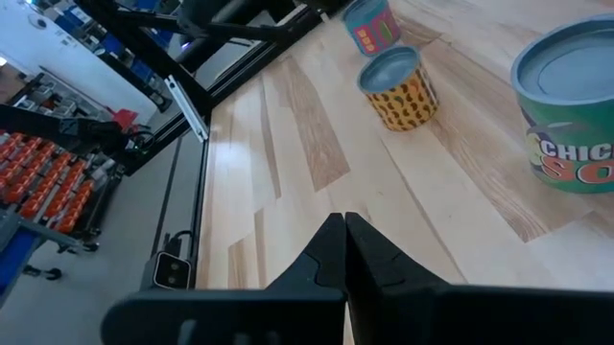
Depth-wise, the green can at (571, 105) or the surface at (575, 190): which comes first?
Between the green can at (571, 105) and the surface at (575, 190), the one that comes first in depth is the green can at (571, 105).
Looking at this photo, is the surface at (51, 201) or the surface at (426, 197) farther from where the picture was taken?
Of the surface at (51, 201) and the surface at (426, 197), the more remote from the camera is the surface at (51, 201).
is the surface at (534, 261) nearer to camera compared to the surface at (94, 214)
yes
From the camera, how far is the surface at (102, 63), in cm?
The surface at (102, 63) sits 371cm from the camera.
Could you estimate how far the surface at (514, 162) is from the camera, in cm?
The surface at (514, 162) is at a depth of 23cm.
